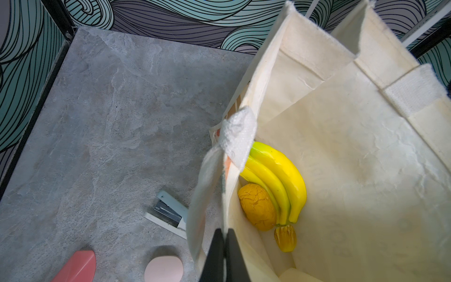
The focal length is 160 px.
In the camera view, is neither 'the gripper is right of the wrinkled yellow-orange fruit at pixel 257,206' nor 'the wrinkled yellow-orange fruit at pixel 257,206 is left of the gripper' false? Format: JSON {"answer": "no"}
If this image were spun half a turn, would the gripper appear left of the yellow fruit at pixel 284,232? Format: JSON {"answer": "no"}
